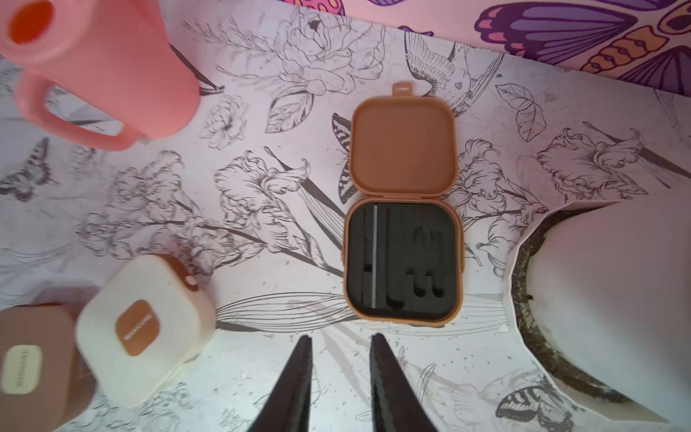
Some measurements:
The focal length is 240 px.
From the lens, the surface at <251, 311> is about 24.7 cm away.
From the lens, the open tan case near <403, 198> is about 23.8 cm away.
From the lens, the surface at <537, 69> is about 26.5 cm away.
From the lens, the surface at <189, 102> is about 28.8 cm away.
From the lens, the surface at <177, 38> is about 32.2 cm away.
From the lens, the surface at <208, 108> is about 29.7 cm away.
